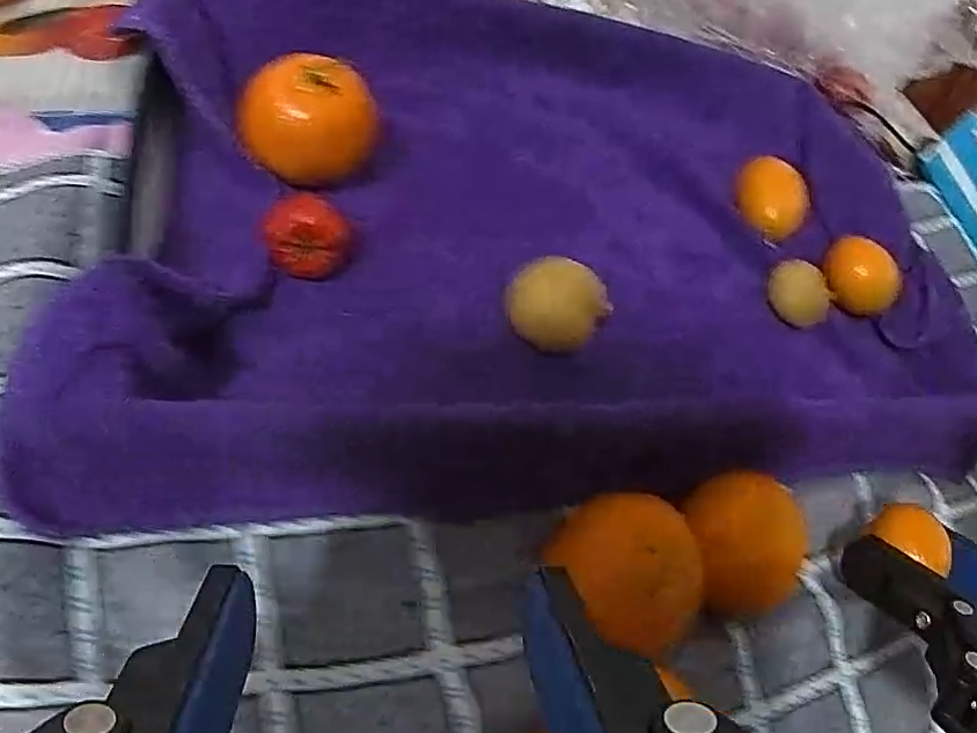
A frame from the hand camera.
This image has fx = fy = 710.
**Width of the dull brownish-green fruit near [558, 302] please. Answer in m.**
roughly 0.03m

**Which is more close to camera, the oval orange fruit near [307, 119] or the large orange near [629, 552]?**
the large orange

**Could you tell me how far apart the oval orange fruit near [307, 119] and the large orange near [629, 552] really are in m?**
Around 0.15m, point to point.

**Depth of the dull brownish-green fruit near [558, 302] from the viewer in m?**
The depth is 0.19m.

